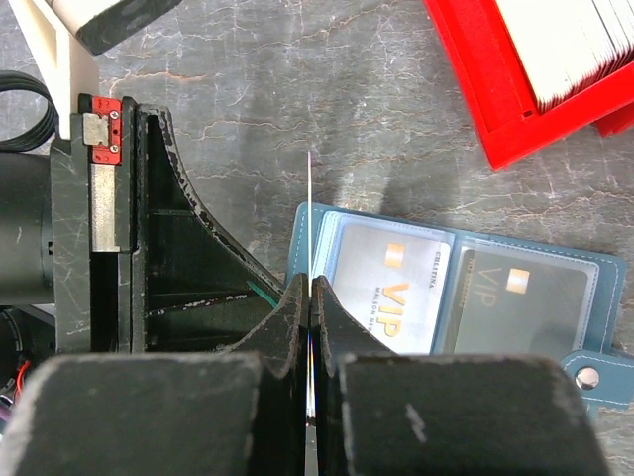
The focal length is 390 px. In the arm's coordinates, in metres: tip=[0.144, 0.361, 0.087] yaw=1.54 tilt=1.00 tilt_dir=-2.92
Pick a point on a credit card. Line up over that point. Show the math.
Credit card: pixel (522, 301)
Where the gripper would land: (348, 280)
Error right in the picture ≈ 0.083 m
Error up in the picture ≈ -0.011 m
Picture right, in the arm's axes = (cos(yaw), sin(yaw)) = (cos(1.54), sin(1.54)) = (0.031, 1.000)
Picture up, in the arm's axes = (-sin(yaw), cos(yaw)) = (-1.000, 0.031)
Move = error right × picture right + error up × picture up = 0.083 × (0.031, 1.000) + (-0.011) × (-1.000, 0.031) = (0.014, 0.083) m
New position = tip + move = (0.144, 0.361) + (0.014, 0.083) = (0.158, 0.444) m
Length of the move = √(0.014² + 0.083²) = 0.084 m
Lined up before moving (within 0.02 m)? 0.084 ≥ 0.02, so no
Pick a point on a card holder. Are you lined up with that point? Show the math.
Card holder: pixel (511, 278)
Where the gripper would land: (348, 280)
Error right in the picture ≈ 0.079 m
Error up in the picture ≈ 0.000 m
Picture right, in the arm's axes = (cos(yaw), sin(yaw)) = (cos(1.54), sin(1.54)) = (0.031, 1.000)
Picture up, in the arm's axes = (-sin(yaw), cos(yaw)) = (-1.000, 0.031)
Move = error right × picture right + error up × picture up = 0.079 × (0.031, 1.000) + 0.000 × (-1.000, 0.031) = (0.002, 0.079) m
New position = tip + move = (0.144, 0.361) + (0.002, 0.079) = (0.146, 0.440) m
Length of the move = √(0.002² + 0.079²) = 0.079 m
Lined up (within 0.02 m)? 0.079 ≥ 0.02, so no
